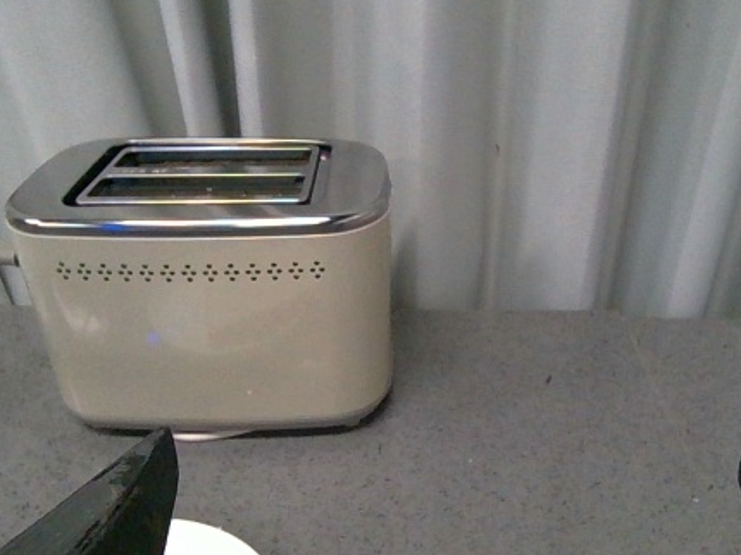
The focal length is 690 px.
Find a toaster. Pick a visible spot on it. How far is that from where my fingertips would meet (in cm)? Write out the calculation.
Where the fingertips would meet: at (442, 447), depth ≈ 10.0 cm
Toaster: at (209, 274), depth ≈ 43.1 cm
Ahead = object depth − fingertip depth = 43.1 − 10.0 = 33.1 cm
Right of the fingertips ≈ -12.1 cm
Down from the fingertips ≈ -3.4 cm
Distance = √(ahead² + right² + down²) = √(33.1² + (-12.1)² + (-3.4)²) = 35.4 cm
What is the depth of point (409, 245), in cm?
65.4
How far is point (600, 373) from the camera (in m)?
0.58
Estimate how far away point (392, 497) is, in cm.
46.3
